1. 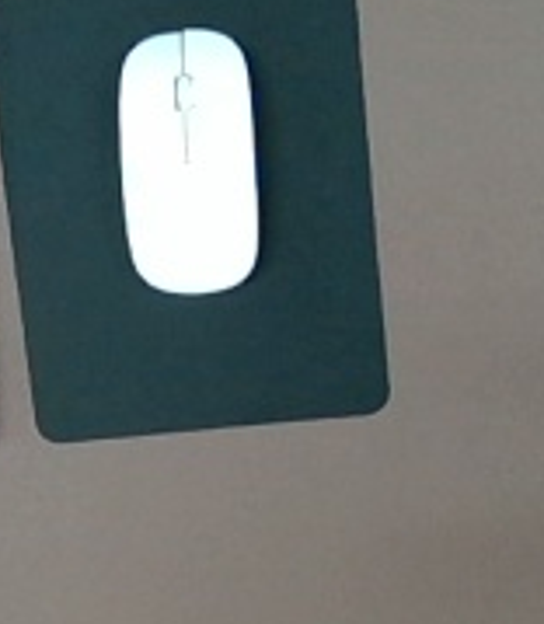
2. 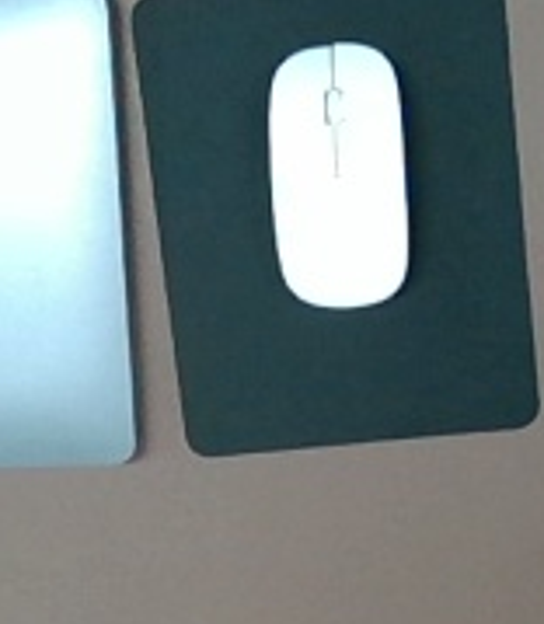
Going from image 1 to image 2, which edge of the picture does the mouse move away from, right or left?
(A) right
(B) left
B
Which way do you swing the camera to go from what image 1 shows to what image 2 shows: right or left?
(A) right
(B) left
B
